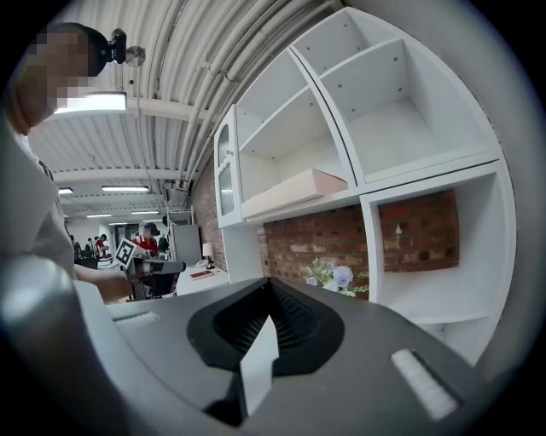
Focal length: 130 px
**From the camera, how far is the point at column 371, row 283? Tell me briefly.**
0.20 meters or so.

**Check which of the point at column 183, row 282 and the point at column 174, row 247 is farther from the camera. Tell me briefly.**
The more distant is the point at column 174, row 247.

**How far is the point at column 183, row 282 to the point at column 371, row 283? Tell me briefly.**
roughly 1.65 meters

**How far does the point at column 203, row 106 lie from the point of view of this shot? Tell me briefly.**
1.29 meters or so.

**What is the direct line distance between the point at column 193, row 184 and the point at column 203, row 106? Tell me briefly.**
Best guess: 2.24 meters.

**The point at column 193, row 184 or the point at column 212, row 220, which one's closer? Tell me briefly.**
The point at column 212, row 220 is the nearer one.

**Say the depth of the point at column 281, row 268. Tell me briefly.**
0.81 meters.

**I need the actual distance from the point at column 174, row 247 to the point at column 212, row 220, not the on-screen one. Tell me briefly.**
Estimated: 1.10 meters.

